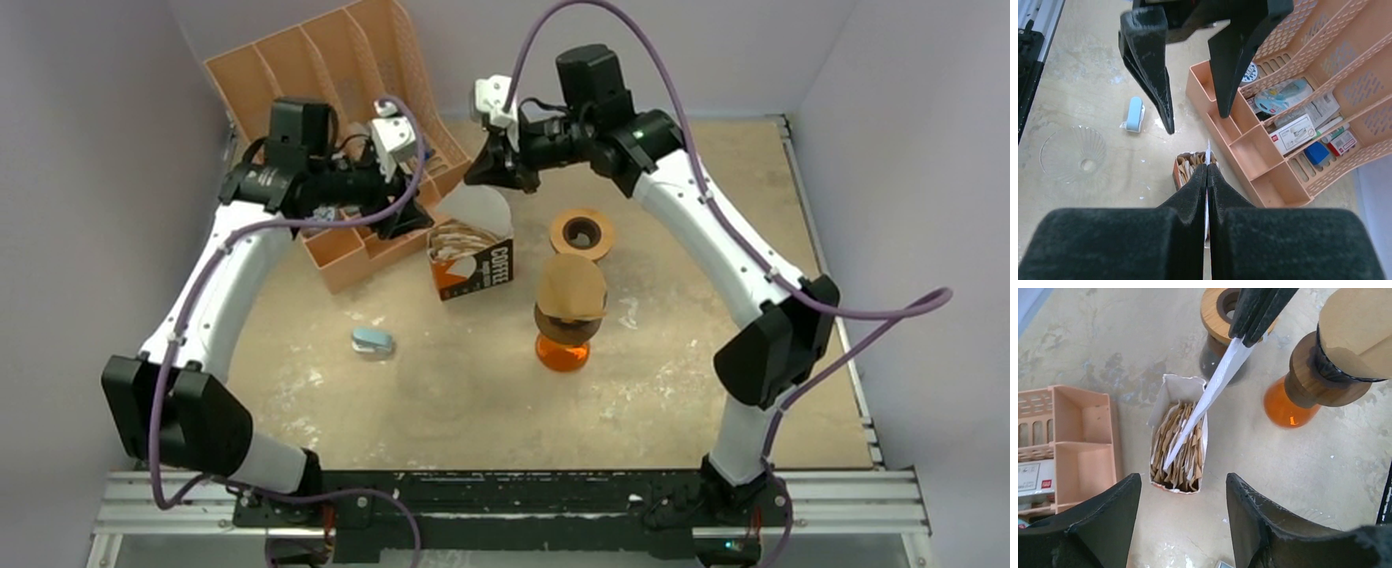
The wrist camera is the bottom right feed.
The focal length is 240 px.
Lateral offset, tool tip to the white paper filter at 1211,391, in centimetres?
right: 1.7cm
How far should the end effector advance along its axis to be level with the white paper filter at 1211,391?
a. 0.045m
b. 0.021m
b
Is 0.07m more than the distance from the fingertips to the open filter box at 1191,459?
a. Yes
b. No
b
